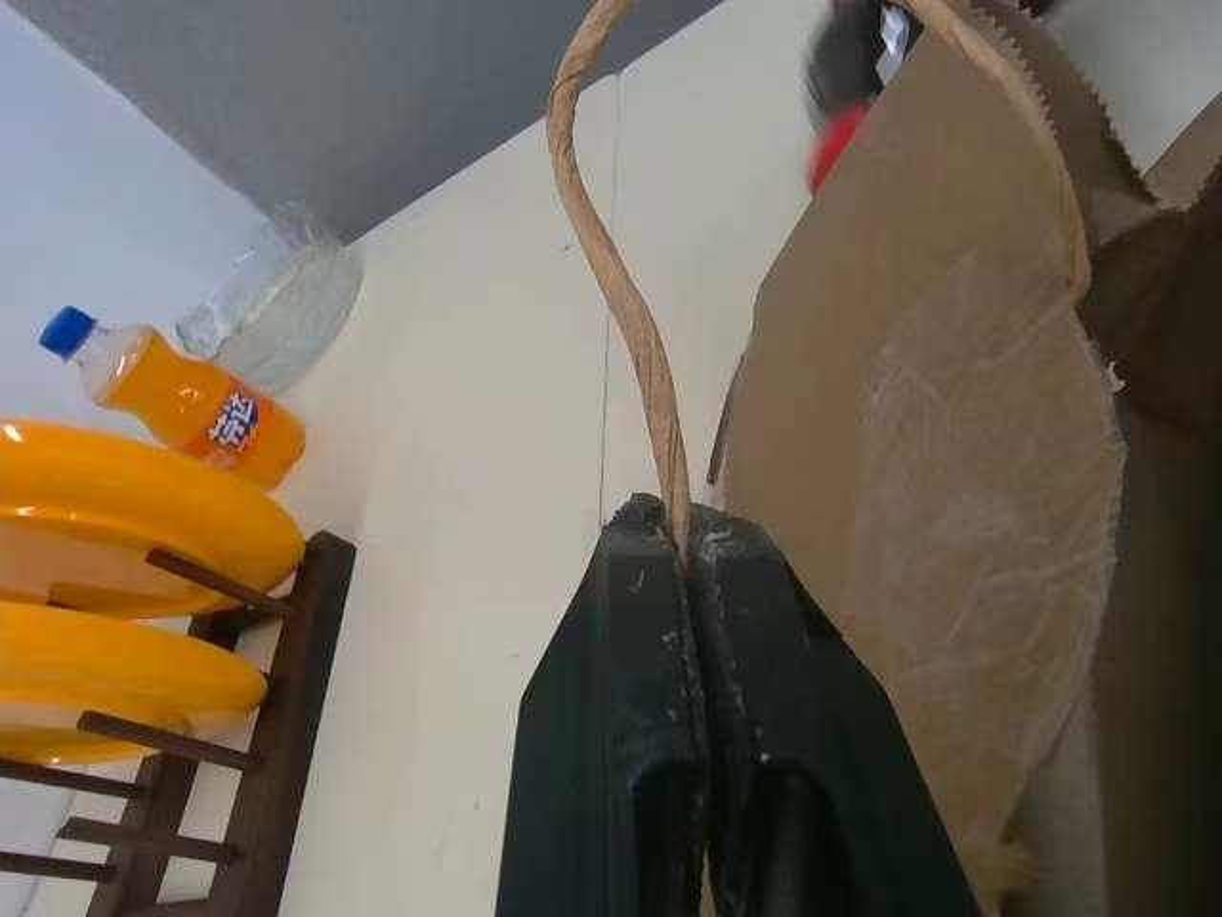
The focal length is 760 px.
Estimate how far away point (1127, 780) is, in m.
0.154
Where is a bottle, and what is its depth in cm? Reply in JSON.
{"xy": [193, 405], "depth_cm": 45.4}
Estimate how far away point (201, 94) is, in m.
0.629
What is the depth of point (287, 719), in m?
0.349
